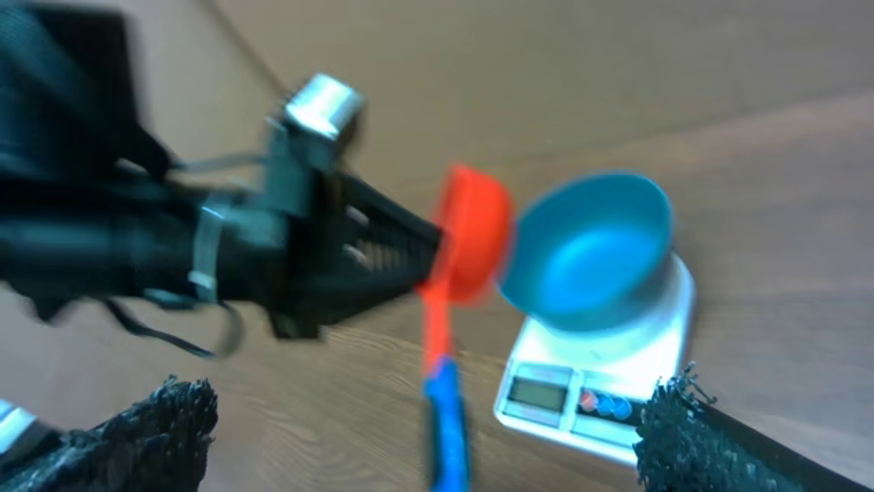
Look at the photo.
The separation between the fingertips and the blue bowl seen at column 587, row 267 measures 39.5 centimeters.
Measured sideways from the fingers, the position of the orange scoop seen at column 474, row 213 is 1.6 centimeters to the right.
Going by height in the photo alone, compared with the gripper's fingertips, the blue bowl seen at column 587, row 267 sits higher.
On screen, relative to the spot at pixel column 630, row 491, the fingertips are higher.
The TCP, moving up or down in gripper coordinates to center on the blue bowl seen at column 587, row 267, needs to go 13.9 centimeters down.
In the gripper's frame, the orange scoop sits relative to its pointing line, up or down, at 0.8 centimeters up.
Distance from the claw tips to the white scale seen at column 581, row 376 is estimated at 33.9 centimeters.
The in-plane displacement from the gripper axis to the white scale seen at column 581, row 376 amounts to 13.0 centimeters to the right and 20.0 centimeters down.
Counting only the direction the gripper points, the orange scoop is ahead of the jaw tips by 9.6 centimeters.
